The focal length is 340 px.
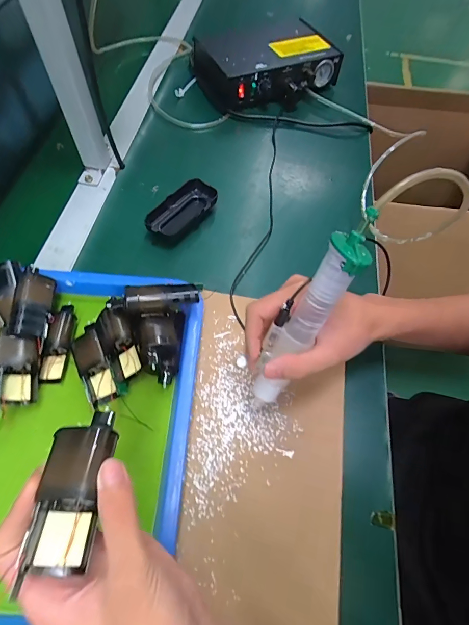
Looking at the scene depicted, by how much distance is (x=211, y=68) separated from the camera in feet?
1.990

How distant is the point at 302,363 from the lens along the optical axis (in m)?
0.279

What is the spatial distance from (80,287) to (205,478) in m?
0.253

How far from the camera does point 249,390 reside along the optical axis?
37.1 centimetres

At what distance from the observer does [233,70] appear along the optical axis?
64.3 centimetres

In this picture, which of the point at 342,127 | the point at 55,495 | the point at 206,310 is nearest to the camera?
the point at 55,495

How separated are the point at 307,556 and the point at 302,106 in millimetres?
679

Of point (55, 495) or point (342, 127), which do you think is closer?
point (55, 495)

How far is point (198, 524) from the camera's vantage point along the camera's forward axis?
30.9 cm

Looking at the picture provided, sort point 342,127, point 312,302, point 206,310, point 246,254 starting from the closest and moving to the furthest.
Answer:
point 312,302 → point 206,310 → point 246,254 → point 342,127

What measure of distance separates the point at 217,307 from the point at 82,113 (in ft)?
1.056

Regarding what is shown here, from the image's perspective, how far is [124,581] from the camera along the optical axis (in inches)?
7.21

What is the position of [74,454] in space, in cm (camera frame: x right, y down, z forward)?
(-9.7, 8.6, 21.0)

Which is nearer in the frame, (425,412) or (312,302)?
(312,302)

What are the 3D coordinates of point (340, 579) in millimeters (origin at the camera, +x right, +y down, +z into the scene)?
(90, 228, 294)

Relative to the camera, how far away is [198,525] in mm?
309

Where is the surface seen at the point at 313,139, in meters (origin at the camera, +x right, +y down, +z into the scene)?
(0.143, -0.314, 0.624)

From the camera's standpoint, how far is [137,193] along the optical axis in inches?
20.71

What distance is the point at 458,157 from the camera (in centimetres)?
98.6

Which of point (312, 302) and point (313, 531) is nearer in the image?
point (312, 302)

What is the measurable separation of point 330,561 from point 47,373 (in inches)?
12.92

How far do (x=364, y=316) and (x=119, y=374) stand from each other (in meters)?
0.244

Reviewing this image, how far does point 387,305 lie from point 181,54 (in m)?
0.720
